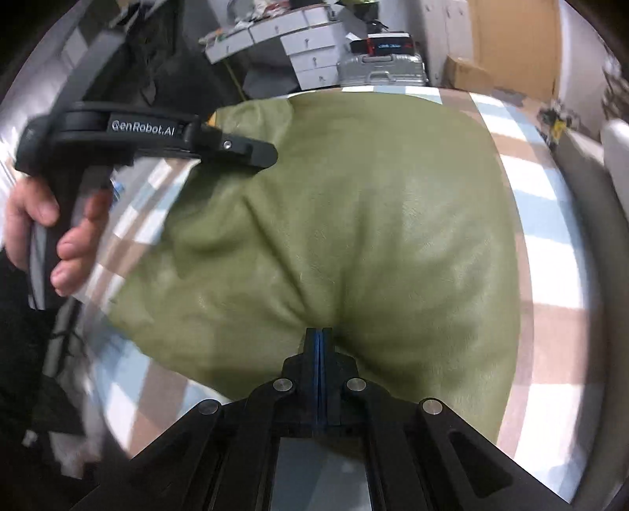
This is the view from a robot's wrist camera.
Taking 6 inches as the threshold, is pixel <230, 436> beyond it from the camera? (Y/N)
N.

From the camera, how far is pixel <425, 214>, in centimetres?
11.9 centimetres.

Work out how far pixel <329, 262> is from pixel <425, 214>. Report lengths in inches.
2.3 inches.

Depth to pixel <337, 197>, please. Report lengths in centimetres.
13.2 centimetres.

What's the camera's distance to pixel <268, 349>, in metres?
0.138 metres.

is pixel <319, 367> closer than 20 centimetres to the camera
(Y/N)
Y.

